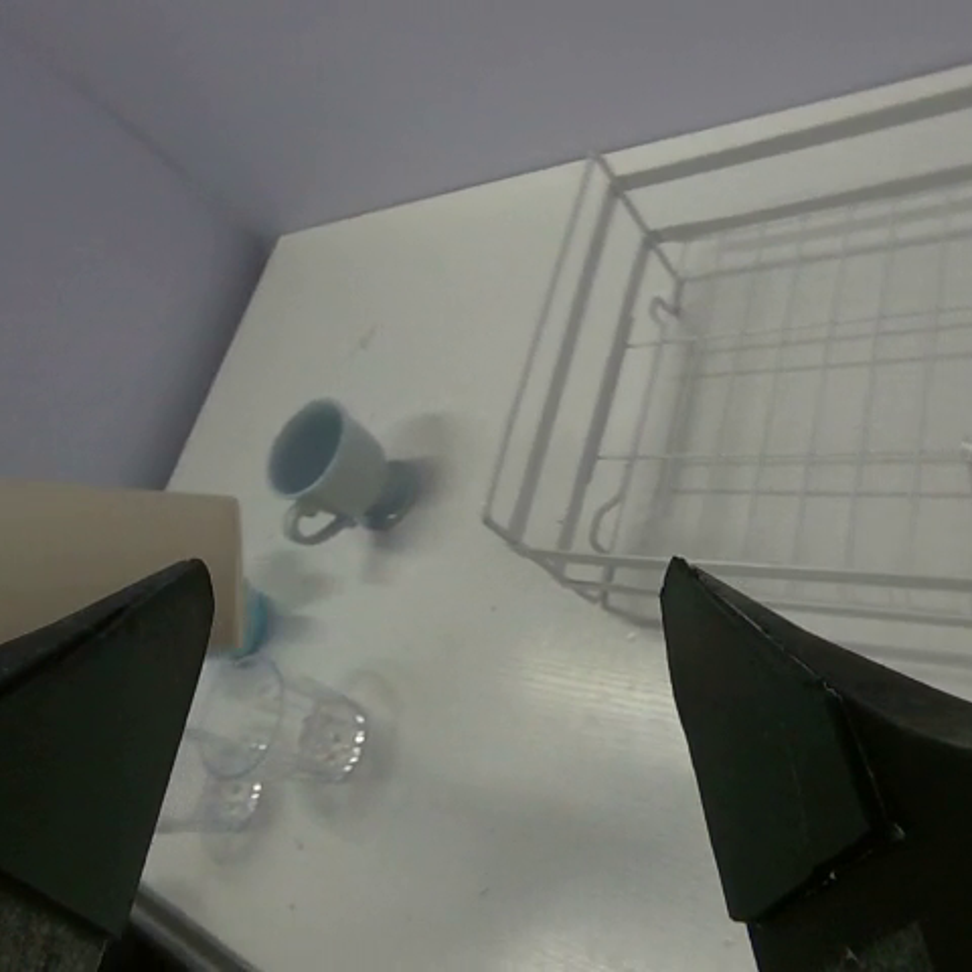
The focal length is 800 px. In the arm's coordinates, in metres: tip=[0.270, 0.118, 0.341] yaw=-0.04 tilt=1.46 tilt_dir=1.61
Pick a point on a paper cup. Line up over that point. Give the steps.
Paper cup: at (21, 568)
Going straight down, the gripper lands at: (864, 819)
Gap right in the image ≈ -0.179 m
Gap up in the image ≈ 0.053 m
Image right, in the arm's axes = (cos(yaw), sin(yaw)) = (cos(-0.04), sin(-0.04)) = (0.999, -0.040)
Image up, in the arm's axes = (-sin(yaw), cos(yaw)) = (0.040, 0.999)
Move = gap right × image right + gap up × image up = -0.179 × (0.999, -0.040) + 0.053 × (0.040, 0.999) = (-0.177, 0.060) m
New position = tip + move = (0.270, 0.118) + (-0.177, 0.060) = (0.093, 0.178) m
Length of the move = √((-0.177)² + 0.060²) = 0.187 m
Lined up to begin with (within 0.02 m)? 0.187 ≥ 0.02, so no
